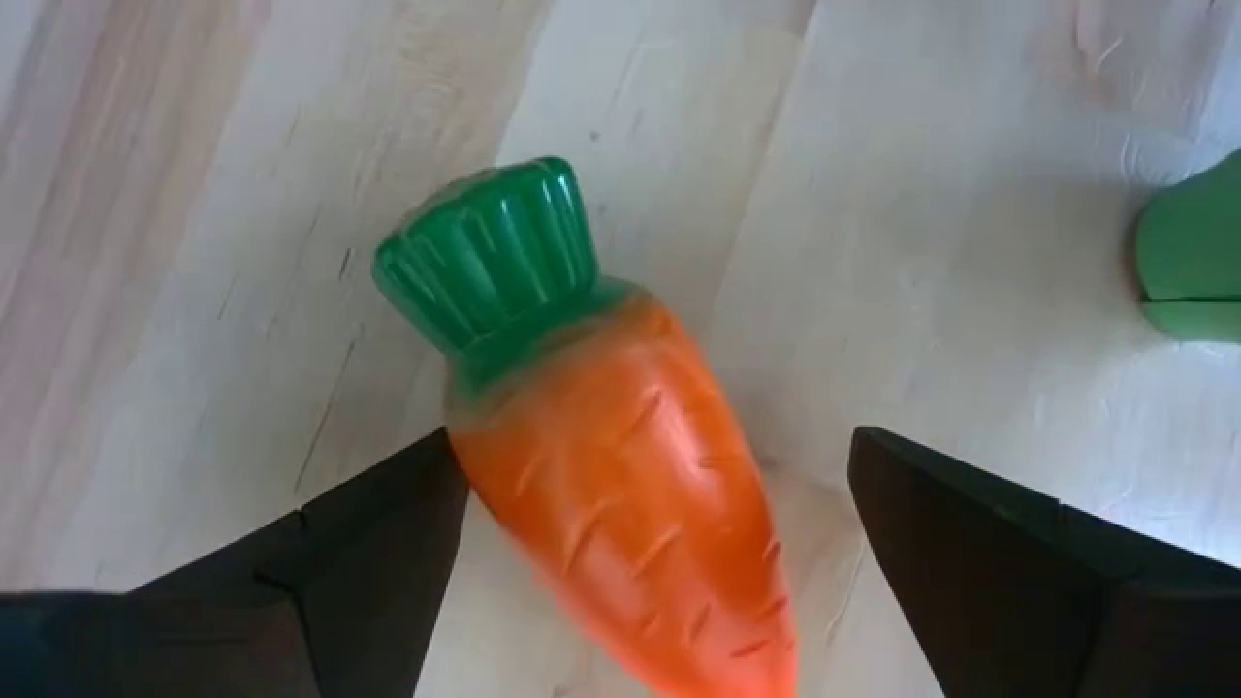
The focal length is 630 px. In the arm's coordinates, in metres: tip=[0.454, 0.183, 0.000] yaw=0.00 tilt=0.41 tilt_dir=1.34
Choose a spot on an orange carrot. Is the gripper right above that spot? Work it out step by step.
Orange carrot: at (621, 507)
Spot straight below the gripper: (677, 452)
Offset right in the picture: about -0.013 m
Offset up in the picture: about -0.003 m
Picture right, in the arm's axes = (cos(yaw), sin(yaw)) = (cos(0.00), sin(0.00)) = (1.000, 0.000)
Picture up, in the arm's axes = (-sin(yaw), cos(yaw)) = (0.000, 1.000)
Move = offset right * picture right + offset up * picture up = -0.013 * (1.000, 0.000) + (-0.003) * (0.000, 1.000) = (-0.013, -0.003) m
New position = tip + move = (0.454, 0.183) + (-0.013, -0.003) = (0.441, 0.180) m
Distance to move = sqrt((-0.013)^2 + (-0.003)^2) = 0.013 m
Lined up (within 0.02 m)? 0.013 < 0.02, so yes
